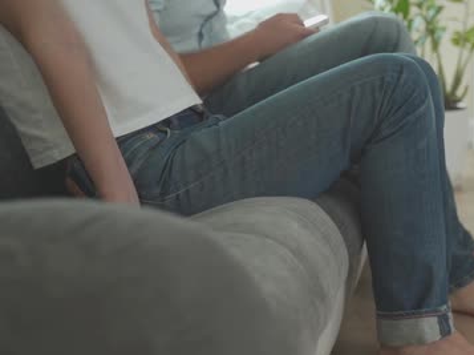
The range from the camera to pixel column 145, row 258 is 1.25 m.
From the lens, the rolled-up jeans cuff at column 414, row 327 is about 2.06 m away.
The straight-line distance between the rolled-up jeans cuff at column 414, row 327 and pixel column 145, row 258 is 0.87 m.
